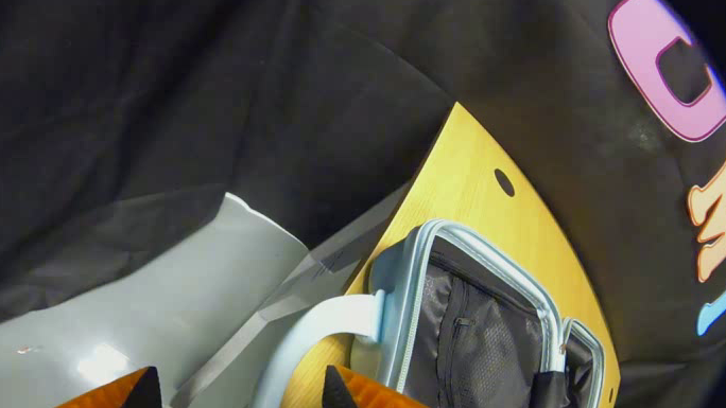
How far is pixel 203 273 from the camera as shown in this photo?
865mm

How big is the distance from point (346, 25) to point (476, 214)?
18.10 inches

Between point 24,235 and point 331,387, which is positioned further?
point 24,235

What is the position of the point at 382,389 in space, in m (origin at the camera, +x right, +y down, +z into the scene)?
(0.013, 0.081, 0.116)

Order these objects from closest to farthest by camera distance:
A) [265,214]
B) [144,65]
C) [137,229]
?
[144,65]
[137,229]
[265,214]

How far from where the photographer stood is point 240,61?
561 millimetres

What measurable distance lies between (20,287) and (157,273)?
387mm

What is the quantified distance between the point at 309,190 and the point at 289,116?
26.7 cm

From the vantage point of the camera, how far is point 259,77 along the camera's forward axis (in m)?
0.661

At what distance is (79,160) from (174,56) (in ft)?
0.798

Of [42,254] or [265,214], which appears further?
[265,214]

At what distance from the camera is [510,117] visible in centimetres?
61.9

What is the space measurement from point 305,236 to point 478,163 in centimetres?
74.2

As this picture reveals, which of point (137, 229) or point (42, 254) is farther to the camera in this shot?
point (137, 229)

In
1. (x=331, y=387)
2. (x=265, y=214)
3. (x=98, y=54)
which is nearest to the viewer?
(x=331, y=387)

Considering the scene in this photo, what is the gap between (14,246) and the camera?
1.205ft

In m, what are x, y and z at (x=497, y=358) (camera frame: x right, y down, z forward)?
(0.128, 0.140, 0.251)

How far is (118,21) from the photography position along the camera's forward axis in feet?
0.842

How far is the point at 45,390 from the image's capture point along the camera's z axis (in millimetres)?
422

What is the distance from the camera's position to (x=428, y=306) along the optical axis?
0.231 metres

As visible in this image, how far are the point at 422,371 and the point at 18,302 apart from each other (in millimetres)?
872

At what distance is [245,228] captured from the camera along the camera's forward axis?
1036mm

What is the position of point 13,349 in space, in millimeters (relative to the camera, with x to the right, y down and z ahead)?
(-818, 399, 413)
